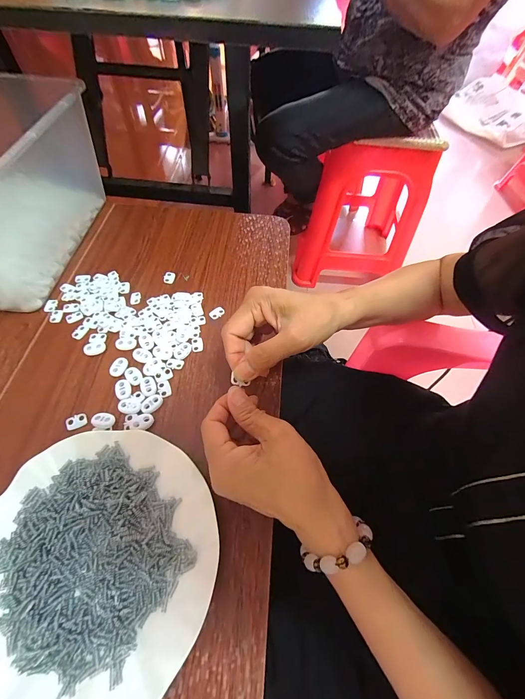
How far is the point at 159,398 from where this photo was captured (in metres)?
0.305

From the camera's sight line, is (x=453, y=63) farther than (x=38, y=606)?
Yes

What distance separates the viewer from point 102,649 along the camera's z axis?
0.656ft

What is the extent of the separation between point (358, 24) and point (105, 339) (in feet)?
2.747

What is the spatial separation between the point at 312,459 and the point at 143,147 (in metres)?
1.956

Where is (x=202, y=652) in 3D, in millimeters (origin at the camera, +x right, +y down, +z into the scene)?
(-43, 219, 210)

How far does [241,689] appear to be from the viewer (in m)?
0.203

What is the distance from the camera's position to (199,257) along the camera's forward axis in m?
0.420

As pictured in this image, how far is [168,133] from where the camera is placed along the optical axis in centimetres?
158.1

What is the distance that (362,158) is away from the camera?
0.765 m

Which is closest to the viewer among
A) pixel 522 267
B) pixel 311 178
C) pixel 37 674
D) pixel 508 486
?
pixel 37 674

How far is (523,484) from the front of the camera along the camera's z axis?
291 millimetres

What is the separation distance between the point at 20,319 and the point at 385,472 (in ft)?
1.573

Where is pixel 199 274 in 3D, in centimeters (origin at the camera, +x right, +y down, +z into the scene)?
(-8.6, -10.3, 40.3)

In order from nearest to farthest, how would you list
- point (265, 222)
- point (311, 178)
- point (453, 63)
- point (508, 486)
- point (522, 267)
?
point (522, 267) < point (508, 486) < point (265, 222) < point (453, 63) < point (311, 178)

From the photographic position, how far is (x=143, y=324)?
35.3 centimetres

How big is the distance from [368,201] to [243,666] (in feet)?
4.510

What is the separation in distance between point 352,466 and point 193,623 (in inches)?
9.35

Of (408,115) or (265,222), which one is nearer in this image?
(265,222)

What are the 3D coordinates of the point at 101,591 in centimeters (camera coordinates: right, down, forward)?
(-11.9, 17.9, 21.6)

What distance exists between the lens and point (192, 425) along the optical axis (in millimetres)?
298

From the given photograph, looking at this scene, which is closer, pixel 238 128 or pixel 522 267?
pixel 522 267

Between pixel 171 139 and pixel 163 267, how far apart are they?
1598mm
